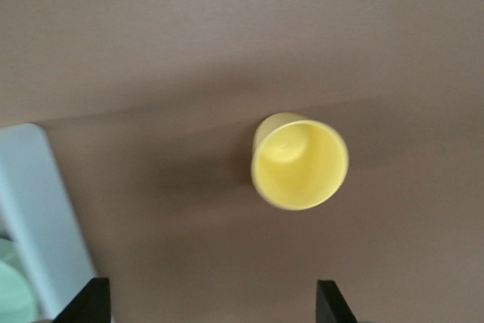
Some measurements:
(1) would 10 cm of forward travel leave the gripper short of the cup at pixel (299, 167)
(Y/N)
Solution: Y
(2) Report the horizontal and vertical correction that brings the gripper in line with the cup at pixel (299, 167). Round it.
Solution: Translate 7 cm to the right and 3 cm up.
